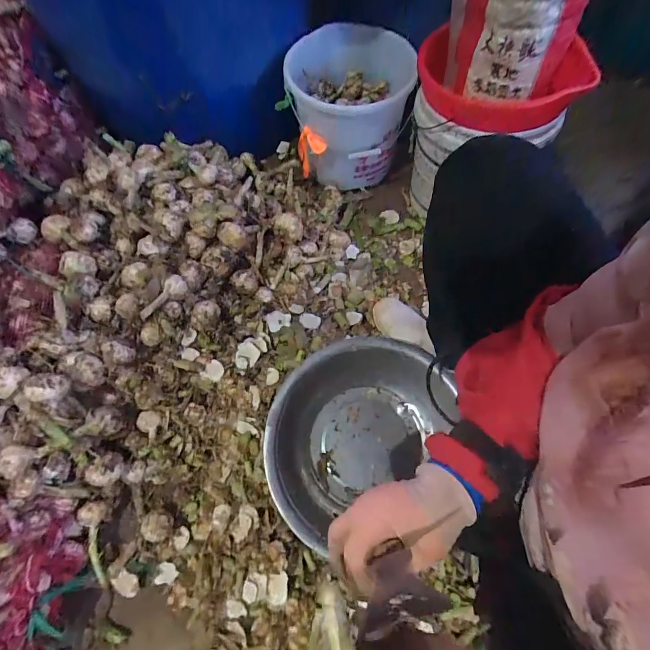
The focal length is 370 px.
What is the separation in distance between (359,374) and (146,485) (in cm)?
42.5

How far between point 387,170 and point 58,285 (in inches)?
27.97

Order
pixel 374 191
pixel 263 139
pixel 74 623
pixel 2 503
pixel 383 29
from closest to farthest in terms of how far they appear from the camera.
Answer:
pixel 2 503
pixel 74 623
pixel 383 29
pixel 374 191
pixel 263 139

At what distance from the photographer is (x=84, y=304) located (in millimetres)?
620

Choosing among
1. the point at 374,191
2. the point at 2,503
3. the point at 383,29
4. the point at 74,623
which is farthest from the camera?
the point at 374,191

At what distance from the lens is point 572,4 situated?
0.543m

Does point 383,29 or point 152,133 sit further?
point 152,133

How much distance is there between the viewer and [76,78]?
0.953 m

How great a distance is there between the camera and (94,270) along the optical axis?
0.650 meters

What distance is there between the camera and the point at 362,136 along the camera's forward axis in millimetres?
765

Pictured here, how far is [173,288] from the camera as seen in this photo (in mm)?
623

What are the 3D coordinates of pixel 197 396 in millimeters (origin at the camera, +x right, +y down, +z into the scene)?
(-223, 126, 657)

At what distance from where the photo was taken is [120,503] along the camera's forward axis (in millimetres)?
633

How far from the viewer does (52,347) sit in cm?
59.4

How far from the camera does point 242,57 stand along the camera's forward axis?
79.8 cm

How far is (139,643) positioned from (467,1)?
1.139m

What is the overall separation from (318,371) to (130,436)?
1.167 ft

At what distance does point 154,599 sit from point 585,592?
0.636 metres

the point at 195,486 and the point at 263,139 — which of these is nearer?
the point at 195,486

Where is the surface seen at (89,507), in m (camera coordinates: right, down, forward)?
(-0.374, 0.290, 0.594)

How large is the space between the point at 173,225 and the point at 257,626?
2.094ft

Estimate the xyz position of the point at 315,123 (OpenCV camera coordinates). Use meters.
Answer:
(-0.020, -0.398, 0.739)

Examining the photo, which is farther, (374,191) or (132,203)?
(374,191)
